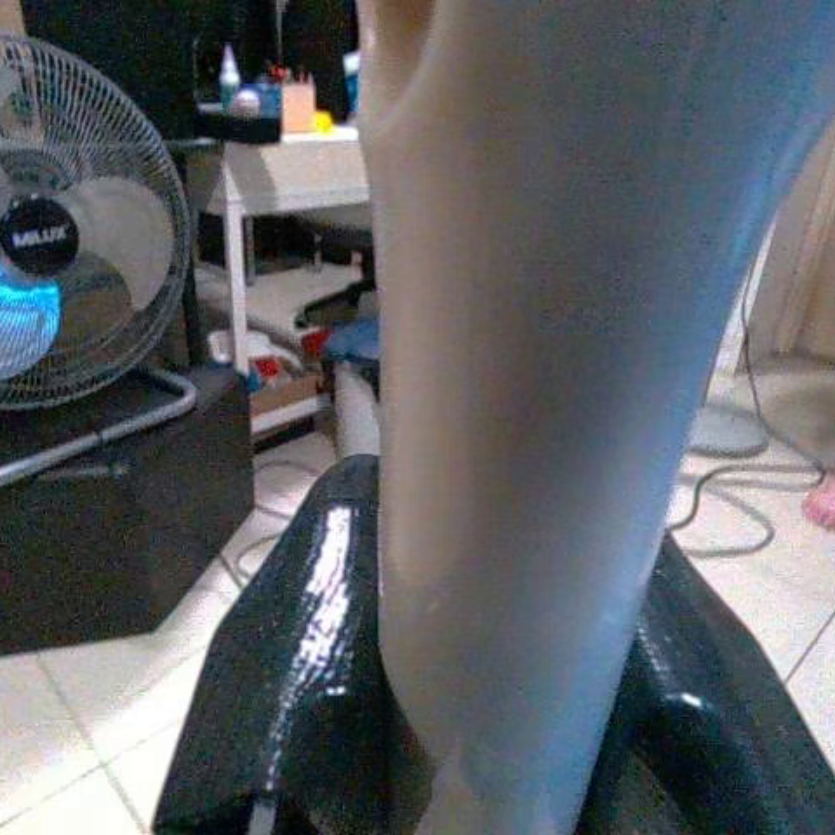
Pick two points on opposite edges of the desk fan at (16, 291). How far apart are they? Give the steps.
Physical size: about 51.3 cm
Edges: (9, 35), (22, 475)
Size in pixels = sqrt((22 - 9)^2 + (475 - 35)^2) = 440 px
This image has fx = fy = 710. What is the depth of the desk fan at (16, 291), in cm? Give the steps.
Depth = focal length * physical size / size in pixels = 710 * 51.3 / 440 = 82.8 cm
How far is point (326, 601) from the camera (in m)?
0.061
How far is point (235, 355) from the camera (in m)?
1.305
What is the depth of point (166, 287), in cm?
100.0
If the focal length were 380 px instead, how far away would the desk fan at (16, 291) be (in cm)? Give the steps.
Depth = focal length * physical size / size in pixels = 380 * 51.3 / 440 = 44.3 cm
